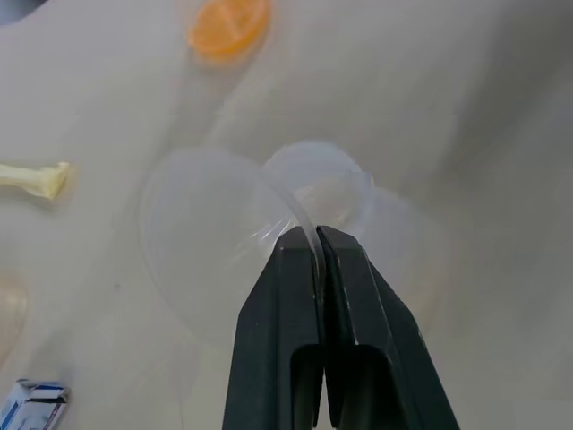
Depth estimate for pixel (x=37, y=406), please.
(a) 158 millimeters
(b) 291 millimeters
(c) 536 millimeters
(b) 291 millimeters
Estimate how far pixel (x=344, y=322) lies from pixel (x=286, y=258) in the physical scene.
18 millimeters.
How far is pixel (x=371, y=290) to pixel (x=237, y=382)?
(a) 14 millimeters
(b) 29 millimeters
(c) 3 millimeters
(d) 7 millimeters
(b) 29 millimeters
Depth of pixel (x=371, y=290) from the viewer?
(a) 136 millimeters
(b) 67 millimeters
(b) 67 millimeters
